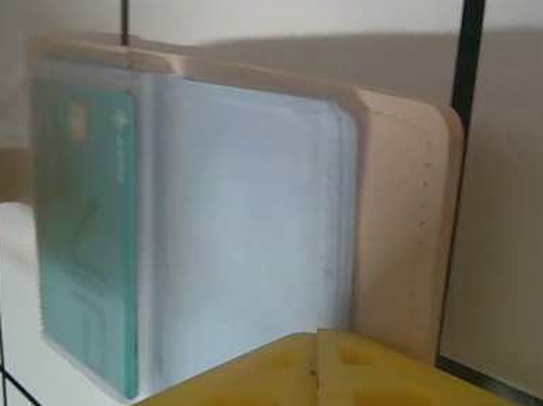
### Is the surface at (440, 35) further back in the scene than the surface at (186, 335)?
Nope

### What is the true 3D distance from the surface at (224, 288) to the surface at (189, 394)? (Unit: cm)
5.4

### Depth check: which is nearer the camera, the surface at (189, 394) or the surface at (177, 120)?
surface at (189, 394)

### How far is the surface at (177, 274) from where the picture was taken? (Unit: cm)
13.8

